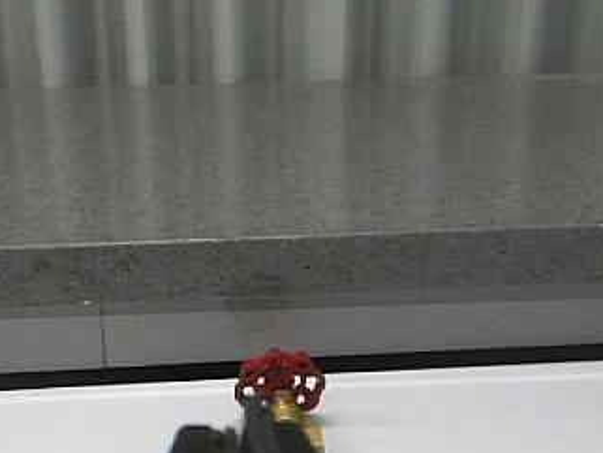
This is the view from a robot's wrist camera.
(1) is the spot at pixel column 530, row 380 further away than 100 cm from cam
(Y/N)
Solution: N
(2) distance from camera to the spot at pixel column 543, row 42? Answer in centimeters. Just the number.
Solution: 115.2
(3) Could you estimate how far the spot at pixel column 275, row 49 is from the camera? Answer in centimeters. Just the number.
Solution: 111.4
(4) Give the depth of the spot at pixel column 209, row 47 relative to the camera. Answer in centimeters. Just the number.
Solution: 109.1
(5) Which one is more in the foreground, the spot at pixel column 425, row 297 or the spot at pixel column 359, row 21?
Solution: spot at pixel column 425, row 297
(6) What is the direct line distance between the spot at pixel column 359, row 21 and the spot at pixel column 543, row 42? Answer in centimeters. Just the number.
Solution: 22.8
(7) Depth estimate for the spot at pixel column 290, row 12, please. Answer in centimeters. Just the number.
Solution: 110.3
